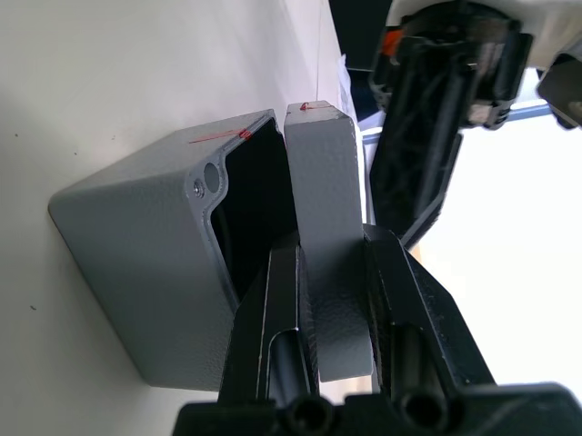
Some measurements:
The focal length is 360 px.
<question>How far away from the viewer does pixel 10,311 sit? Reply in plain English.</question>
<answer>Maybe 80 millimeters.</answer>
<question>Where along the depth axis is the lid, counting from the camera? Reply in plain English. If it isn't there, say 'unknown'.</question>
<answer>Estimated at 84 millimeters.</answer>
<question>Find the box and give the pixel. If it isn't there, say 'unknown'.</question>
<answer>146,272</answer>
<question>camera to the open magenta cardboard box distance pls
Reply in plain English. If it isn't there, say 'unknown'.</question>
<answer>unknown</answer>
